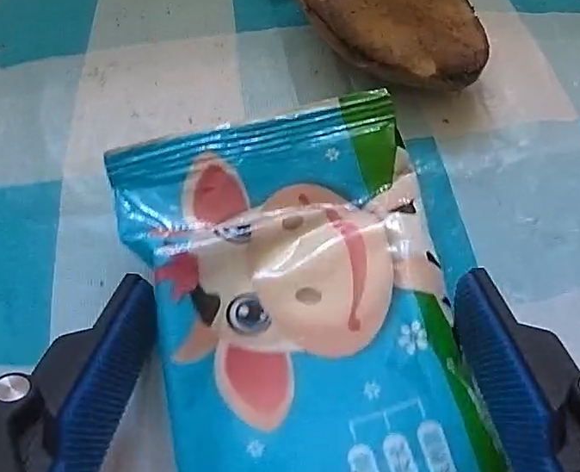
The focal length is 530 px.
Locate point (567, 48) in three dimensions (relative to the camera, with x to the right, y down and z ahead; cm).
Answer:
(10.7, -6.8, 17.2)

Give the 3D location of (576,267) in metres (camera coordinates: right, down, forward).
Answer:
(0.078, 0.011, 0.130)

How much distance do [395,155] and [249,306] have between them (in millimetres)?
53

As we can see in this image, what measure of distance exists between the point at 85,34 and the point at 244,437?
0.156 meters

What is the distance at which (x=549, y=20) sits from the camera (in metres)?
0.181

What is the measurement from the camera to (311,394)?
104mm

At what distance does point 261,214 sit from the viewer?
123 millimetres

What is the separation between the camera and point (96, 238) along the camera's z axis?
0.454 ft

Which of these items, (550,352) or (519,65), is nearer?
(550,352)

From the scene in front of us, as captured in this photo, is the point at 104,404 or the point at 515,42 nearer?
the point at 104,404

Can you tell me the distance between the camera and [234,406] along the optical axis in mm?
103

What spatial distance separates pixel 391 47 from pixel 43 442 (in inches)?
5.23

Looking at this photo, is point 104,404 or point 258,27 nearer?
point 104,404

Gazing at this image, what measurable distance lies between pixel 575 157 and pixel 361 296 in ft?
0.292

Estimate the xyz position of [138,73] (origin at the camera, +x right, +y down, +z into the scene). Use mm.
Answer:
(-52, -54, 168)

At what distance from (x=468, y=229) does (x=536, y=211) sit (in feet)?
0.074

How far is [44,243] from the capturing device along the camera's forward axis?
0.138m

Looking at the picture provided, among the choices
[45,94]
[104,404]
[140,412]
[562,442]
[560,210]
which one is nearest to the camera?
[562,442]

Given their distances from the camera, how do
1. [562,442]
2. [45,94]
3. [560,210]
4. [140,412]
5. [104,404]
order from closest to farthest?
[562,442] < [104,404] < [140,412] < [560,210] < [45,94]

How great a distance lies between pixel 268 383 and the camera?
105 mm

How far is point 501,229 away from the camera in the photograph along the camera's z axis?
137mm

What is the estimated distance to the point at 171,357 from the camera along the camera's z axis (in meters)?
0.107

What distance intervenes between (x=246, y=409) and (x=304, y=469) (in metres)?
0.017
